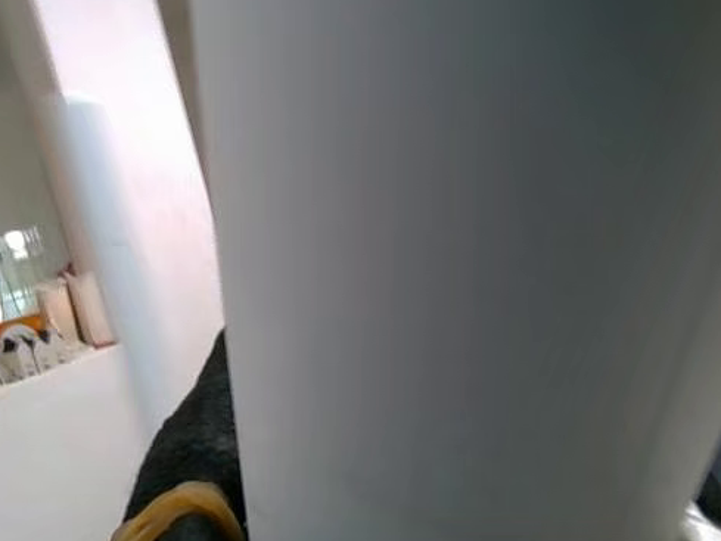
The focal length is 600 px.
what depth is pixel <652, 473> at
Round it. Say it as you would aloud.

seven centimetres

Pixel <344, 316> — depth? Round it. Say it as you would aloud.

six centimetres

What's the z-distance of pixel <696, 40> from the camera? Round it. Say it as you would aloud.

five centimetres

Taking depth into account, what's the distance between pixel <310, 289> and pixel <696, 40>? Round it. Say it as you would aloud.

four centimetres

